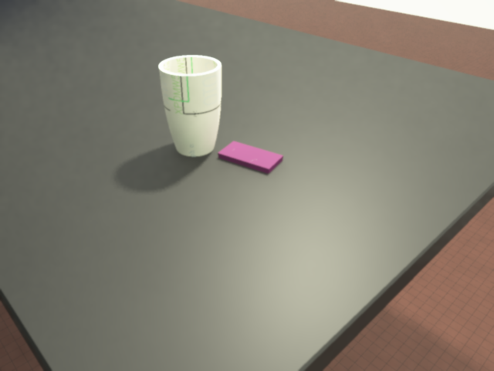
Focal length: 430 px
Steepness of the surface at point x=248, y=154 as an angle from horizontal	0°
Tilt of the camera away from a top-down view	56°
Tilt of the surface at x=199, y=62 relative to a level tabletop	90°
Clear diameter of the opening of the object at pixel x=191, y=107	6.1 cm
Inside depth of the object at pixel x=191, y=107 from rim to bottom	9.2 cm
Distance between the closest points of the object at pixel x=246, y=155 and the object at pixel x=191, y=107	1.3 cm
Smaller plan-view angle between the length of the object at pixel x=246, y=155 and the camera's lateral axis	31°
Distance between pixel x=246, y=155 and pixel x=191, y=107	8.5 cm
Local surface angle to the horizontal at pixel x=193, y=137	80°
